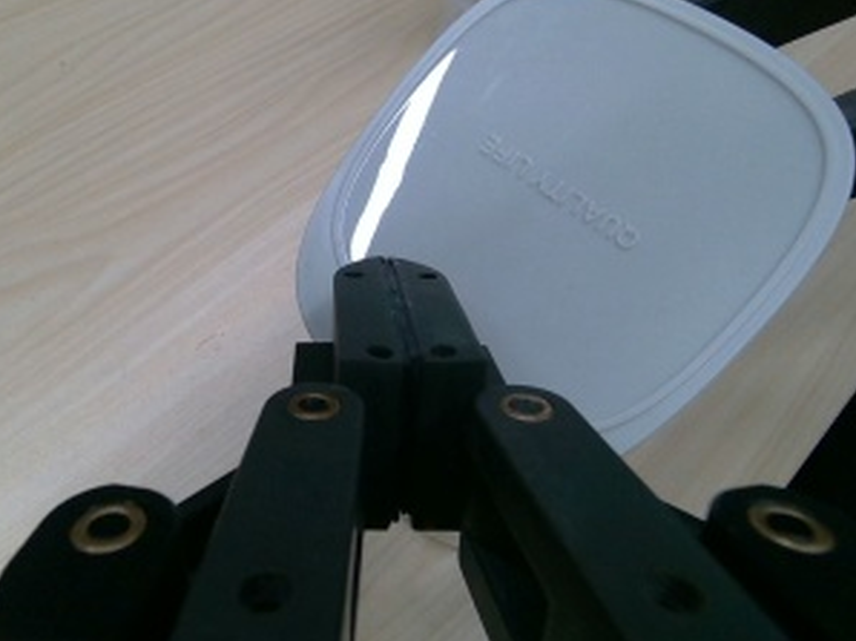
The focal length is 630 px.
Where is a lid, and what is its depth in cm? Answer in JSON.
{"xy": [601, 159], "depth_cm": 11.0}
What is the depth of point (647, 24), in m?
0.108
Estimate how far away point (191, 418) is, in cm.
22.4
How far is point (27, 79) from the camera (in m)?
0.313
